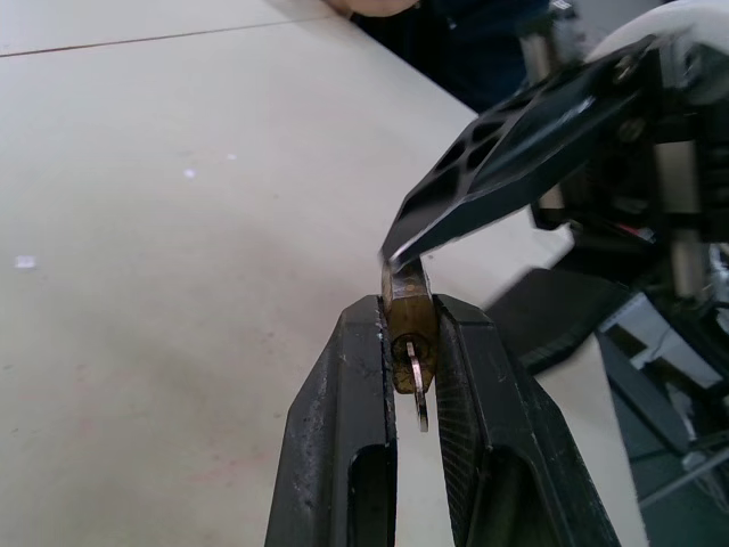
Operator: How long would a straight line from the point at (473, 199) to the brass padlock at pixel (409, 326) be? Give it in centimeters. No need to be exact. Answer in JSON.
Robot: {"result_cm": 3}
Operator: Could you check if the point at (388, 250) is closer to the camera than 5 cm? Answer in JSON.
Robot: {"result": false}
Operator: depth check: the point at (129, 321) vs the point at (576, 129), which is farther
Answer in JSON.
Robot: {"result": "point at (129, 321)"}
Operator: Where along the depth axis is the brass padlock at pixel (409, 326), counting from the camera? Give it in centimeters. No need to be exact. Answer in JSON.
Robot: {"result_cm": 9}
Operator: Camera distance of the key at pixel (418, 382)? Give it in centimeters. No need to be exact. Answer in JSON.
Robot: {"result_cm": 9}
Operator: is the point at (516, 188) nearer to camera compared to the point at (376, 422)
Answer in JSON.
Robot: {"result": false}
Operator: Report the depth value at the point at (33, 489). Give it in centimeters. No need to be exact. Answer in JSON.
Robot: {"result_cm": 11}
